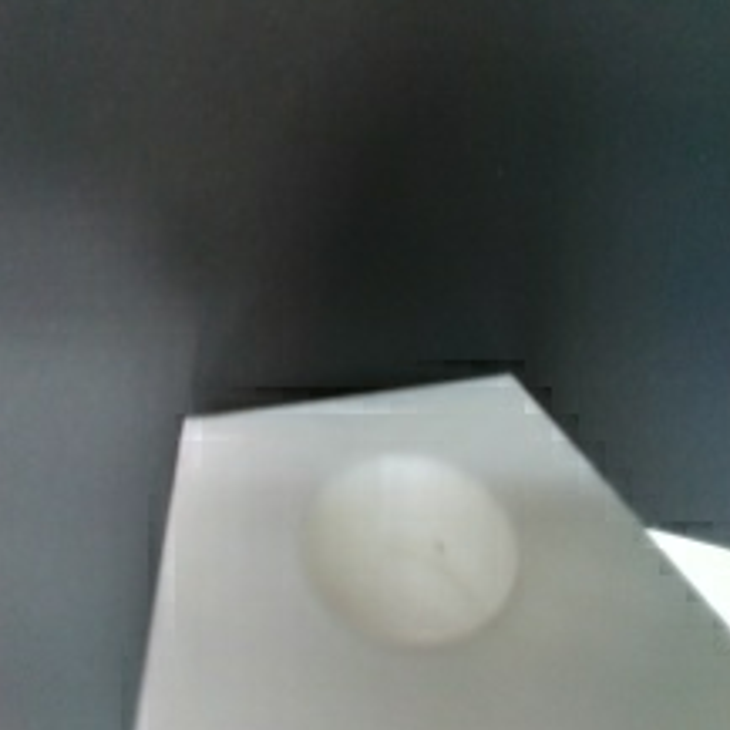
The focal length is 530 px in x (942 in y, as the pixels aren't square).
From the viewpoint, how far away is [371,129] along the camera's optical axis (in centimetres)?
7.9

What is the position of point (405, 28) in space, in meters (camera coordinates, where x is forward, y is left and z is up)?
(0.075, -0.006, 0.027)

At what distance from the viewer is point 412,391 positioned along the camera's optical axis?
0.310 ft

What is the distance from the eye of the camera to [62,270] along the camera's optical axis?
0.253 ft

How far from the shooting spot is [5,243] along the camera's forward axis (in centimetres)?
7.5

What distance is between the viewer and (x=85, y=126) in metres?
0.072

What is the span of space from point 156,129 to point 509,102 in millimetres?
52

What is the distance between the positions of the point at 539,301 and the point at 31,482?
3.44 inches

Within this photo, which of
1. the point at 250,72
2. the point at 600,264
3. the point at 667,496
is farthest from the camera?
the point at 667,496

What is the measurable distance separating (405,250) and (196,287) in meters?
0.033

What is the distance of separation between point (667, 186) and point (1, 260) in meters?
0.105

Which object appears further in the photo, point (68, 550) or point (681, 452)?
point (681, 452)

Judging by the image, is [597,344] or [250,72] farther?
[597,344]

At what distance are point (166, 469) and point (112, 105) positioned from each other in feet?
0.115

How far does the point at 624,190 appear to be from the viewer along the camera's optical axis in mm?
91

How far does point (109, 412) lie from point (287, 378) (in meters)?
0.028

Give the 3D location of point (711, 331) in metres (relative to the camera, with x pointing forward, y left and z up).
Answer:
(0.105, -0.068, 0.004)

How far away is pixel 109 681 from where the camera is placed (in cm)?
10.4

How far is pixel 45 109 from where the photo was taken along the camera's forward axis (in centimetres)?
7.0

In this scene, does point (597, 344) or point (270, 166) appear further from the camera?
point (597, 344)

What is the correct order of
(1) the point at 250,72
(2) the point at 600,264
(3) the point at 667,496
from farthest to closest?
1. (3) the point at 667,496
2. (2) the point at 600,264
3. (1) the point at 250,72

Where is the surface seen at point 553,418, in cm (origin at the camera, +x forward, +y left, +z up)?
(10.4, -3.7, -0.6)

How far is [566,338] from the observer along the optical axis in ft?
0.323
